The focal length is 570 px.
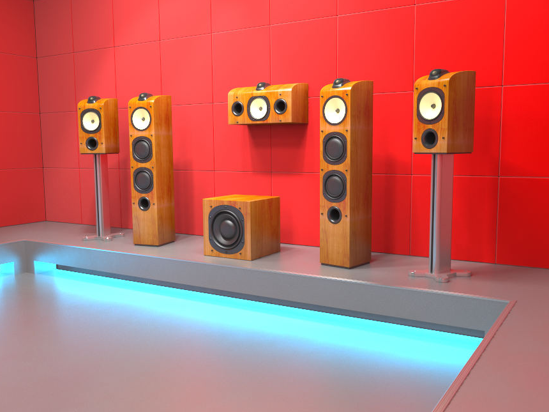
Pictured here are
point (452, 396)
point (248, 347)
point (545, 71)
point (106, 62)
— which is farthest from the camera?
point (106, 62)

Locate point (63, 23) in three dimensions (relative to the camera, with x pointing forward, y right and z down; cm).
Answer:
(493, -184, -159)

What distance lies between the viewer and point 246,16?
3965mm

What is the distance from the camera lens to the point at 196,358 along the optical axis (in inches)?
98.8

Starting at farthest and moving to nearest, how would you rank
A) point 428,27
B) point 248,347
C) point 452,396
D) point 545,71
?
point 428,27 > point 545,71 > point 248,347 > point 452,396

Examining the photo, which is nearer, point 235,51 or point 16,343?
point 16,343

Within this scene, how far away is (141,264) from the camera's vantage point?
143 inches

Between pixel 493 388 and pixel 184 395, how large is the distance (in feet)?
3.67

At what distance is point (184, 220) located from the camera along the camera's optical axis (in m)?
4.43

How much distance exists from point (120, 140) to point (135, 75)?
0.55m

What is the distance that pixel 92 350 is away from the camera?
260cm

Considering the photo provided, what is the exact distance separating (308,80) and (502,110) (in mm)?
1235

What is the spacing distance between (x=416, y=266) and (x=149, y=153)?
74.5 inches

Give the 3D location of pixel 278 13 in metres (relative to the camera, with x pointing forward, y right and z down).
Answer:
(3.83, 0.03, -1.30)

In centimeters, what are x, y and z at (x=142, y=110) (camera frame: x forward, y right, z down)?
(382, -89, -65)

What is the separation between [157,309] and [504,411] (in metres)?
2.21

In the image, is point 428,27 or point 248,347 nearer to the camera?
point 248,347

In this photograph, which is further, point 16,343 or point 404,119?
point 404,119

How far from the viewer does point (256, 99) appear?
12.2 feet

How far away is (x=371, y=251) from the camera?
3.64 meters

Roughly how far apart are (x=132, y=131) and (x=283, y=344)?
1.95 m

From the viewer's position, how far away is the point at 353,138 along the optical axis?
309 cm

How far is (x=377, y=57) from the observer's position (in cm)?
350
